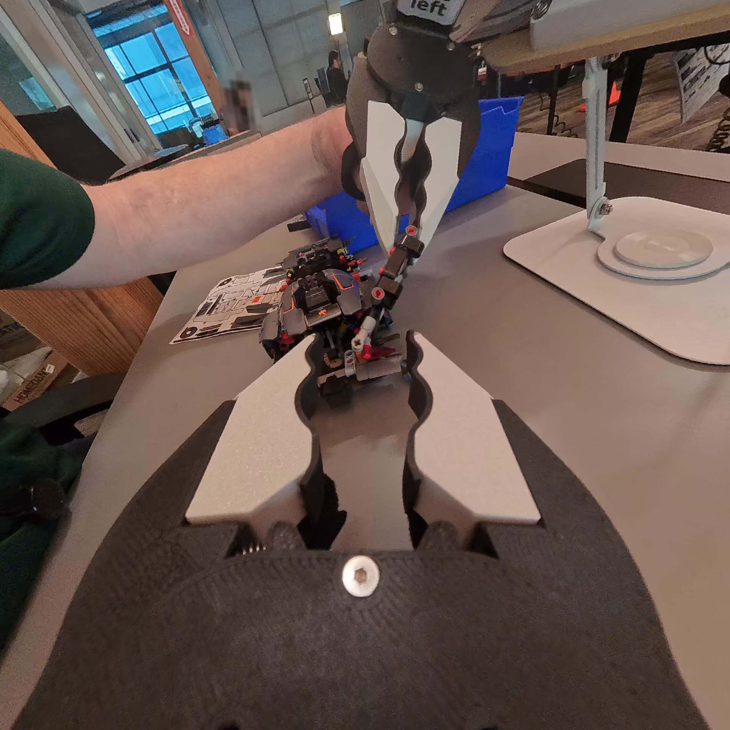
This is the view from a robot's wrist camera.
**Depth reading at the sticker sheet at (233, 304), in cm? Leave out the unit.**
43.1

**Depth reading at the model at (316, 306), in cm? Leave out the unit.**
22.8

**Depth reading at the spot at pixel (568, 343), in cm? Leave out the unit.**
23.0

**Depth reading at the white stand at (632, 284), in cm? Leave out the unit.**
24.9

